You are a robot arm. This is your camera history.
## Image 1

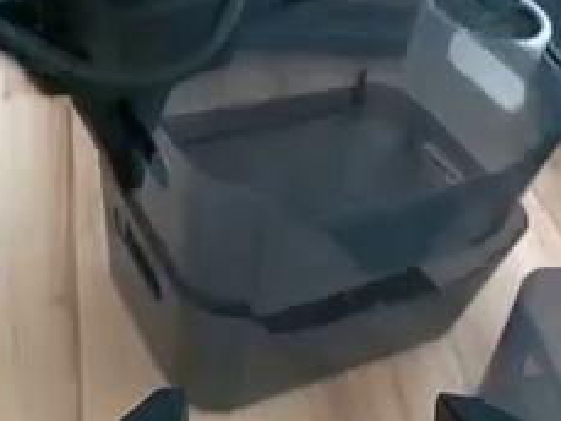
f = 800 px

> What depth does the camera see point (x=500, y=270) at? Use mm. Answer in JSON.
{"answer_mm": 504}
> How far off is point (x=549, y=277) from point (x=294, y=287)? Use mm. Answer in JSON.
{"answer_mm": 138}
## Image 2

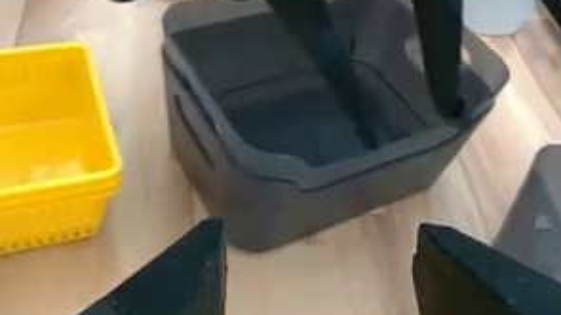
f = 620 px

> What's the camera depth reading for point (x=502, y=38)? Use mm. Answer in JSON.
{"answer_mm": 601}
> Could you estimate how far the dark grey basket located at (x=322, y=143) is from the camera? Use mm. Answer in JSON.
{"answer_mm": 467}
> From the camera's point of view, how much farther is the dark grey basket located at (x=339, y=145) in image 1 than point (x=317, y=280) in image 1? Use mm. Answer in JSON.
{"answer_mm": 134}
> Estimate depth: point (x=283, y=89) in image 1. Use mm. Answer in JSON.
{"answer_mm": 446}
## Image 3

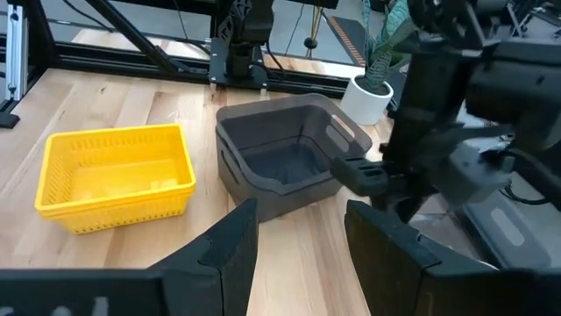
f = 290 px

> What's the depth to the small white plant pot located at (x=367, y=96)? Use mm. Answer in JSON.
{"answer_mm": 570}
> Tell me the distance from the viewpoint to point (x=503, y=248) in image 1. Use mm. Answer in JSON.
{"answer_mm": 417}
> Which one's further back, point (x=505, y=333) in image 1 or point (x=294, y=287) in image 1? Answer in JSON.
{"answer": "point (x=505, y=333) in image 1"}
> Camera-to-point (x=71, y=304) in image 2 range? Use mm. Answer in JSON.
{"answer_mm": 348}
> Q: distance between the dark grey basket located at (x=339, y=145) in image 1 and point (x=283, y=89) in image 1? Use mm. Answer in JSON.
{"answer_mm": 52}
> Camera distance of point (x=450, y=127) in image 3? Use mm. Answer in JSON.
{"answer_mm": 256}
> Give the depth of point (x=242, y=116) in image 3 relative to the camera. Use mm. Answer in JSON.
{"answer_mm": 412}
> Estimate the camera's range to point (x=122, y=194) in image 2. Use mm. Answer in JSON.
{"answer_mm": 404}
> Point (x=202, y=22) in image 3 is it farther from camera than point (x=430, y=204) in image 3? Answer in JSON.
{"answer": true}
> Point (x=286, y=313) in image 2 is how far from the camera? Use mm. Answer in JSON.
{"answer_mm": 368}
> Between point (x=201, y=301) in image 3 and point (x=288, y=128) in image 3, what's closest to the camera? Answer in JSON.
{"answer": "point (x=201, y=301) in image 3"}
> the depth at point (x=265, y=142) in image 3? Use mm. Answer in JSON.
{"answer_mm": 476}
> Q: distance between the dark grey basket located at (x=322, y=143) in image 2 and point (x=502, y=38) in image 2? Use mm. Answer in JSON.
{"answer_mm": 252}
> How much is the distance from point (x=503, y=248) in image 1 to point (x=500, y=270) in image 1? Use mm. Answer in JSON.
{"answer_mm": 92}
